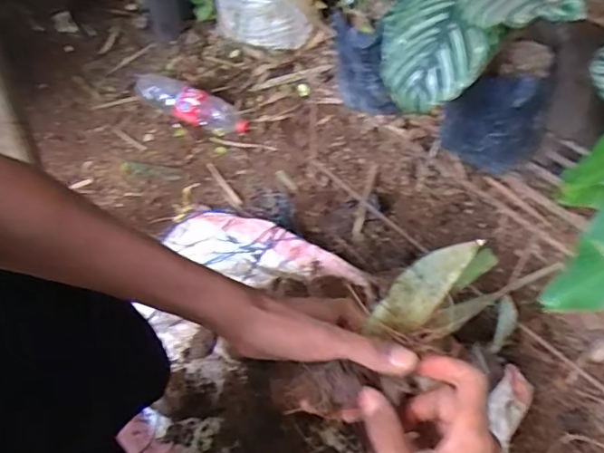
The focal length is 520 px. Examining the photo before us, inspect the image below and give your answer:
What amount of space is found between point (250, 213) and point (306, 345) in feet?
2.548

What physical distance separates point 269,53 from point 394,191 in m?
0.699

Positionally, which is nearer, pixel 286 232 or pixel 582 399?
pixel 582 399

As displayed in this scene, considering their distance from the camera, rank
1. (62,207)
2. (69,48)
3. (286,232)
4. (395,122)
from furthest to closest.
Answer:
(69,48) → (395,122) → (286,232) → (62,207)

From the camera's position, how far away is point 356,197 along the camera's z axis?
1.159 metres

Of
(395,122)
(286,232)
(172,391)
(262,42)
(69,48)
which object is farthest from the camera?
(262,42)

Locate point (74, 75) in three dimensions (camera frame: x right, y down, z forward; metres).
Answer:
(-0.618, -0.410, 1.403)

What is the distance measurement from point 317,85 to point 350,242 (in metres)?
0.586

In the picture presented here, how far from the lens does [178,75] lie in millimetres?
1501

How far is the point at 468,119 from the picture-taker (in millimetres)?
759

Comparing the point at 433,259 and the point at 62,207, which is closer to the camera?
the point at 62,207

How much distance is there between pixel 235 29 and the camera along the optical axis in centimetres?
158.9

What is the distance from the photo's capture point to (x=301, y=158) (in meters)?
1.278

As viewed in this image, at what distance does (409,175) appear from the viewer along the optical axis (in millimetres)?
1231

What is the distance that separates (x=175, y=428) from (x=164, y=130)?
2.541 feet

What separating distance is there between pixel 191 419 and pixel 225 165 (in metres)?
0.631

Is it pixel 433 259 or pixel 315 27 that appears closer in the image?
pixel 433 259

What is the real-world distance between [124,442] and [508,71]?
0.781 meters

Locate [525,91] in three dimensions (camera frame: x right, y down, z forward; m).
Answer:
(0.313, -0.189, 0.721)

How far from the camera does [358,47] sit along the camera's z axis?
0.826m

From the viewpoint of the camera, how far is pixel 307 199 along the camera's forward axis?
45.87 inches

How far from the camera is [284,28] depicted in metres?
1.602

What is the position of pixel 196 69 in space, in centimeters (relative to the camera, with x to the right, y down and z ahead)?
(-31.0, -46.0, 150.9)
